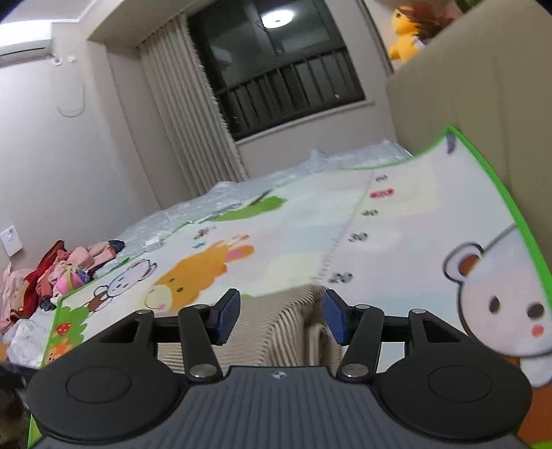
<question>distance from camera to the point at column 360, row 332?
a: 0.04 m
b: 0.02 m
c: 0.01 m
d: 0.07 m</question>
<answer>d</answer>
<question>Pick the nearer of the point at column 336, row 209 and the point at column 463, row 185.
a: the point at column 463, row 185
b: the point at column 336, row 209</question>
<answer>a</answer>
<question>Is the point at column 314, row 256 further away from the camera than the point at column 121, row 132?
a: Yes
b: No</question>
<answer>b</answer>
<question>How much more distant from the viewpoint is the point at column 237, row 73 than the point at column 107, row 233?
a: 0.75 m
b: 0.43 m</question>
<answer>b</answer>
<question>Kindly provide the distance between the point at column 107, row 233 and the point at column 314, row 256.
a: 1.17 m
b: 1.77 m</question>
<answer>b</answer>
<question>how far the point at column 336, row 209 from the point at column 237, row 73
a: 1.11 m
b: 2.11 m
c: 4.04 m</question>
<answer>b</answer>
